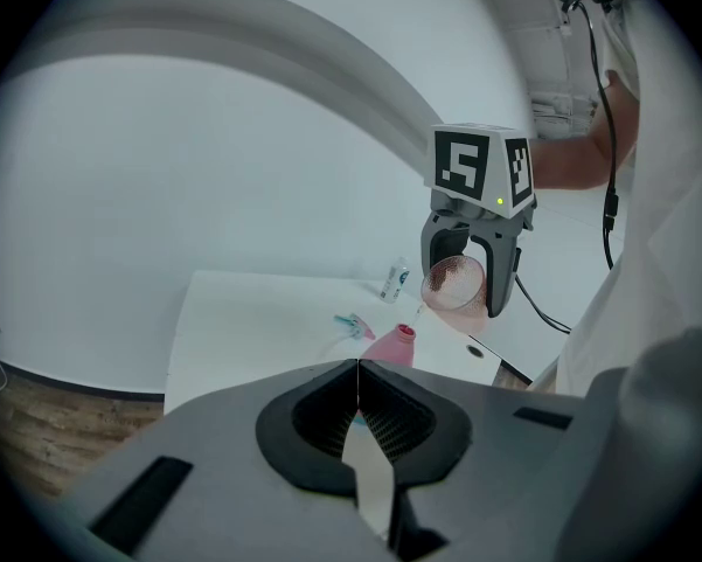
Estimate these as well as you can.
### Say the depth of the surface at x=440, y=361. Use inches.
15.9

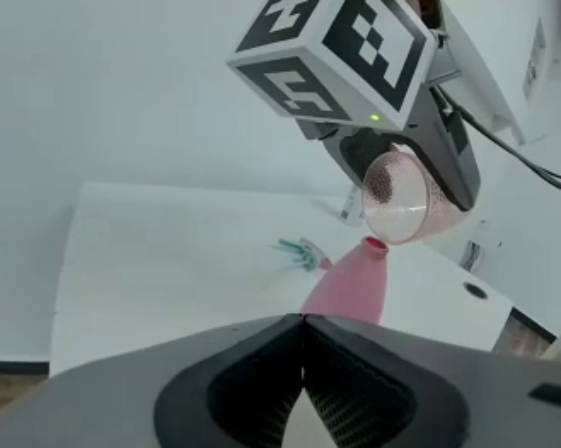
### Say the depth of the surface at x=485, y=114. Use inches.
50.8

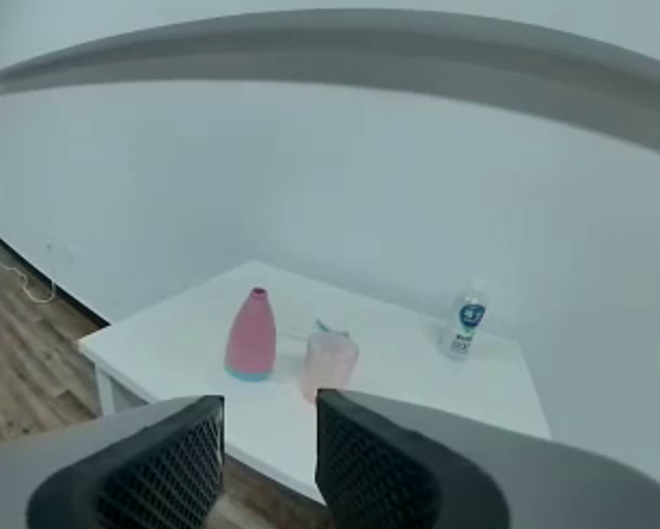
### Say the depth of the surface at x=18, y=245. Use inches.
75.5

